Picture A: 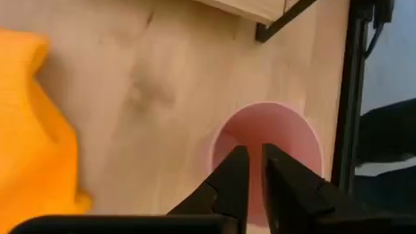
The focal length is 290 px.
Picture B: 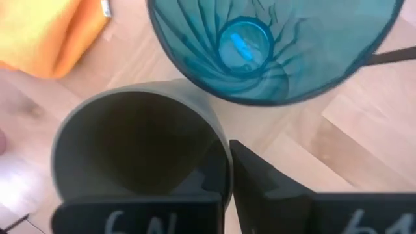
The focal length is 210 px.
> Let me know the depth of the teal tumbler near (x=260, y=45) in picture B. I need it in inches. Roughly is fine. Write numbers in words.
Nine inches.
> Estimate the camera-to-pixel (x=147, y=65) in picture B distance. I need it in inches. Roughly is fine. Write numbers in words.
Ten inches.
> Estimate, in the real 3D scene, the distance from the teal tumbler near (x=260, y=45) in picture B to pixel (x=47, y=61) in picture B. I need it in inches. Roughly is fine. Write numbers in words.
Ten inches.
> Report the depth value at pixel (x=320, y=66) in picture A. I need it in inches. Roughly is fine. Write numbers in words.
Thirteen inches.
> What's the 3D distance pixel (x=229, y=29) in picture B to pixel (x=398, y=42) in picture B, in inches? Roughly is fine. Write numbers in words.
Eight inches.
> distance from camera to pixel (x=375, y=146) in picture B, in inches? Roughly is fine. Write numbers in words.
Eleven inches.
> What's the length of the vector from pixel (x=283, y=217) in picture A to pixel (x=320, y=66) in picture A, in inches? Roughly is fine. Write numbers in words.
Eleven inches.
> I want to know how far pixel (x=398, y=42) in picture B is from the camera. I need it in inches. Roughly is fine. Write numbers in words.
Ten inches.
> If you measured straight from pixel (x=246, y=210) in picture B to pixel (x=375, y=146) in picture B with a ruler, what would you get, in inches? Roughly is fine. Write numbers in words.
Eleven inches.
